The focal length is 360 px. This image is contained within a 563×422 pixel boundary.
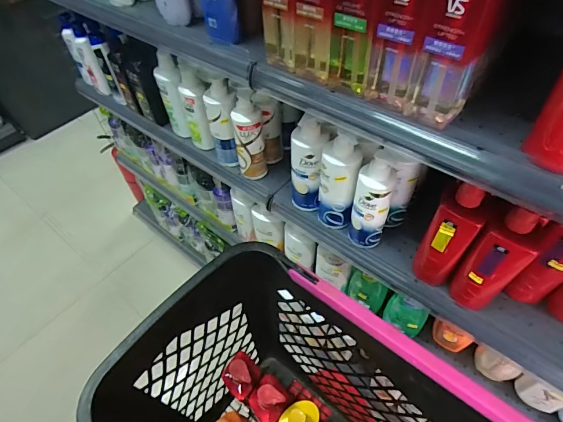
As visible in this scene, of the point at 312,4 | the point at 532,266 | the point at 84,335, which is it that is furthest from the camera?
the point at 84,335

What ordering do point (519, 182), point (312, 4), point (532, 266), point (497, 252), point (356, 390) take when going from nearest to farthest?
point (519, 182)
point (312, 4)
point (497, 252)
point (532, 266)
point (356, 390)

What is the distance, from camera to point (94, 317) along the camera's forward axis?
1.501m

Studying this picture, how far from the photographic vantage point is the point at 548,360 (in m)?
0.612

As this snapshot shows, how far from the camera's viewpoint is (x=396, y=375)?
1.874 feet

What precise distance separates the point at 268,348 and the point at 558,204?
722 millimetres

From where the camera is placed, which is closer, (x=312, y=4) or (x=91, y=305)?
(x=312, y=4)

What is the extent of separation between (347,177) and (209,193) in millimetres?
599

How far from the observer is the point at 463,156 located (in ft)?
1.475

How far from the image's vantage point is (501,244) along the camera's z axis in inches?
20.04

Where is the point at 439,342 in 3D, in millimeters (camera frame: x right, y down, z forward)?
(405, 338, 910)

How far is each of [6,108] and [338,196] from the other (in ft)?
7.843

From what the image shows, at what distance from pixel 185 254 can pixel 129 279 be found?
26.6 centimetres

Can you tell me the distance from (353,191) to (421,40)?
1.045 ft

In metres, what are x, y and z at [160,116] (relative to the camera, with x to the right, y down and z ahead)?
(-0.340, -0.266, 0.997)

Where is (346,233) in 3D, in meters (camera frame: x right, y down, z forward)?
(0.139, 0.048, 0.764)

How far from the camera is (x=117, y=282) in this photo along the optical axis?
60.99 inches

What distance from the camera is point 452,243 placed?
58.5 centimetres

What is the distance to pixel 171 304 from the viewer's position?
1.871 ft

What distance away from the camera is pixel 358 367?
2.116ft

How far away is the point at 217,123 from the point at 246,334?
48.3 centimetres

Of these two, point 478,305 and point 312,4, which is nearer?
point 312,4
